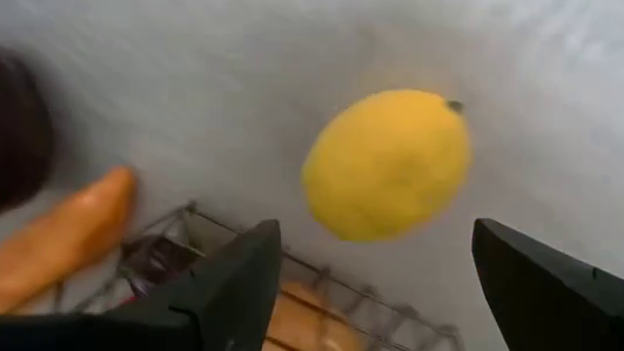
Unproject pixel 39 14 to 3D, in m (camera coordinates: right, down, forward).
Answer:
(-0.120, -0.071, 0.176)

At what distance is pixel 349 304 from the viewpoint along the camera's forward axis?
8.74 inches

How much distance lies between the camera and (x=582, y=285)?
63 millimetres

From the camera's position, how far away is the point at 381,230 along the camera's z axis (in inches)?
5.72

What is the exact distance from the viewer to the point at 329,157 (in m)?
0.140

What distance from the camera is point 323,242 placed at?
0.678ft

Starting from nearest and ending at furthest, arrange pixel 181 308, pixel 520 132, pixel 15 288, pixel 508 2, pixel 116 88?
pixel 181 308 → pixel 508 2 → pixel 520 132 → pixel 116 88 → pixel 15 288

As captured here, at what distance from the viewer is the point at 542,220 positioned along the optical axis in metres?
0.181

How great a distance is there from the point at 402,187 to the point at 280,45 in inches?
3.22

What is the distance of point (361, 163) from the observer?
134 mm

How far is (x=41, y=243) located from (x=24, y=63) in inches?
3.40

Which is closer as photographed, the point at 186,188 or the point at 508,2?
the point at 508,2

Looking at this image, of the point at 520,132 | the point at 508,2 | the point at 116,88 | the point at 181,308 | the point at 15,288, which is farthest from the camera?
the point at 15,288

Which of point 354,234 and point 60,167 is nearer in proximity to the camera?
point 354,234

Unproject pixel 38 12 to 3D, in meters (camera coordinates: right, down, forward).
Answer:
(-0.120, -0.072, 0.176)

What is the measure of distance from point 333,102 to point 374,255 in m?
0.086

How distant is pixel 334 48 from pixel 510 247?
0.112 metres

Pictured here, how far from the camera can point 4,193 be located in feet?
0.535

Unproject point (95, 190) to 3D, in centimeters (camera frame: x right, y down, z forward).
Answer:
(-10.4, 0.7, 19.2)

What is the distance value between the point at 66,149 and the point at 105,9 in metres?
0.077

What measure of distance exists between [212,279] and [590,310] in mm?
65

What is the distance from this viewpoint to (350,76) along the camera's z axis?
0.166 metres

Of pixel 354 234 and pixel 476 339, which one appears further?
pixel 476 339
